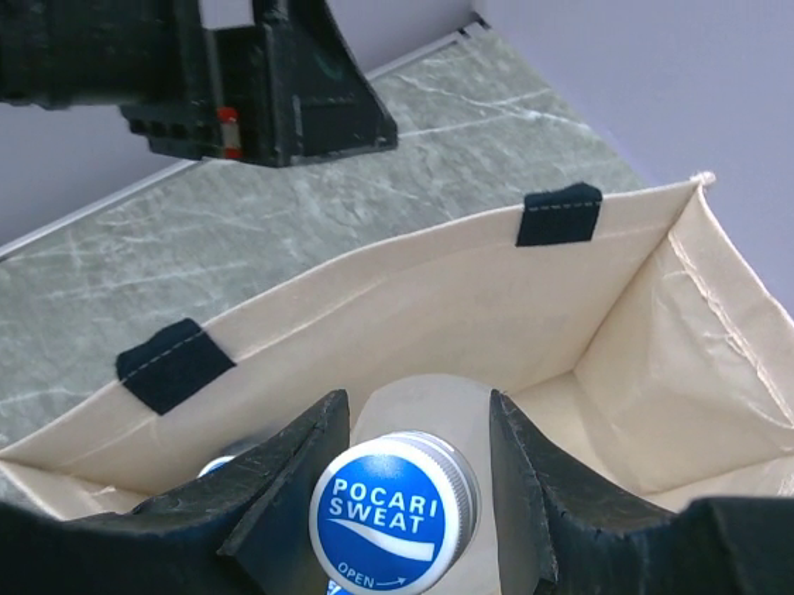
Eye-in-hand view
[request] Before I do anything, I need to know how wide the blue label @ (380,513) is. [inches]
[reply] 0.9 in.
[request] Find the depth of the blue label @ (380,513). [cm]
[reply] 9.8 cm.
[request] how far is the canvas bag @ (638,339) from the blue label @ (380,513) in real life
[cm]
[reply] 28.0 cm.
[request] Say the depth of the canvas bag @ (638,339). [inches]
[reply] 13.5 in.
